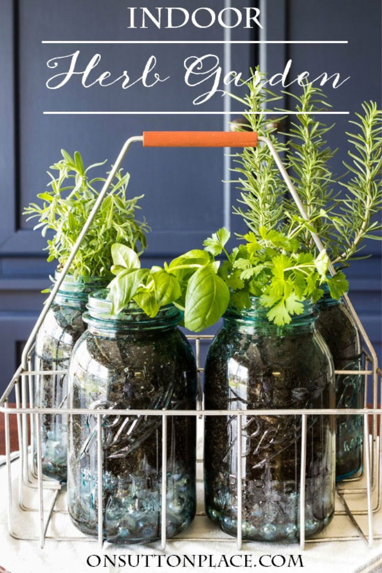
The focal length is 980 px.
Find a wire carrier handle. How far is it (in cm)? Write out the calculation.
Location: (184, 142)
Opposite edges: (27, 340), (281, 165)
Size in the image = √((281 - 27)² + (340 - 165)²) = 308 px
Real size ≈ 22.6 cm
Depth = focal length · real size / size in the image = 980 · 22.6 / 308 = 71.9 cm
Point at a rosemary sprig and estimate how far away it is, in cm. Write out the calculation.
Location: (311, 164)
Opposite edges: (307, 83), (313, 249)
Size in the image = √((313 - 307)² + (249 - 83)²) = 166 px
Real size ≈ 14.3 cm
Depth = focal length · real size / size in the image = 980 · 14.3 / 166 = 84.4 cm
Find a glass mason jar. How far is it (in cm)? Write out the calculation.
Location: (131, 440)
Opposite edges: (131, 304), (132, 541)
Size in the image = √((132 - 131)² + (541 - 304)²) = 237 px
Real size ≈ 17.2 cm
Depth = focal length · real size / size in the image = 980 · 17.2 / 237 = 71.1 cm
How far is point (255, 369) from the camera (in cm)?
70.2
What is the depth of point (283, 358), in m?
0.703
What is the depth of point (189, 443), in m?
0.734
